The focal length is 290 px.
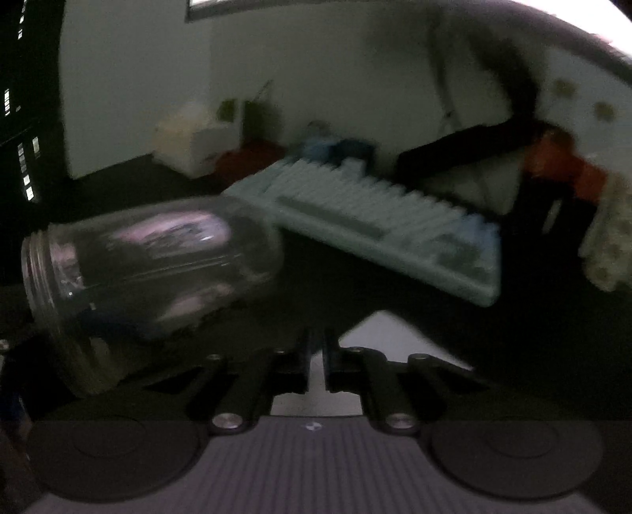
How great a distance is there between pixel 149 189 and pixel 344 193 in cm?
27.6

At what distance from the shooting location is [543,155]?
251 millimetres

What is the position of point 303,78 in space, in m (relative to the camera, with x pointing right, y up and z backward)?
(-0.017, 0.385, -0.534)

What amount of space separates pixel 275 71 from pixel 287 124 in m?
0.131

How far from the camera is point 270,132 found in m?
0.636

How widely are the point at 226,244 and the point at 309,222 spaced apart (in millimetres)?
138

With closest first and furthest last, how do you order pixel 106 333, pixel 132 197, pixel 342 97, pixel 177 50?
pixel 106 333 < pixel 132 197 < pixel 342 97 < pixel 177 50

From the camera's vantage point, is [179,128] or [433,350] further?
[179,128]

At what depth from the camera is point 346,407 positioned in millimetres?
152

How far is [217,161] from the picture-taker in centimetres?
41.9

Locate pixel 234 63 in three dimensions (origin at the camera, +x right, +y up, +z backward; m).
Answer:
(-0.191, 0.490, -0.589)

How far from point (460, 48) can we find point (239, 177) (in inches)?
16.89

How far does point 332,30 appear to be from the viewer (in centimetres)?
44.9

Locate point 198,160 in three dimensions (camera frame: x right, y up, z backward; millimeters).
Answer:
(-171, 155, -407)

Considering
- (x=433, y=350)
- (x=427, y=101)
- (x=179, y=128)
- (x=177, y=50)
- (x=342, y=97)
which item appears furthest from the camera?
(x=177, y=50)

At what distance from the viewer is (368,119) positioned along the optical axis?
0.512m

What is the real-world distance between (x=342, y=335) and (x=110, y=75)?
133.7cm

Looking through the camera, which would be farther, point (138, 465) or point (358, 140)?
point (358, 140)

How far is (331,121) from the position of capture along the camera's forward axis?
55.2 centimetres

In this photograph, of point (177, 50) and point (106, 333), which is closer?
point (106, 333)

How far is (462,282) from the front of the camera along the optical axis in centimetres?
23.9

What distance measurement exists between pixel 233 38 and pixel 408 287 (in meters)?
0.707

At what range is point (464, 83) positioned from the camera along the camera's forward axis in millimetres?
381
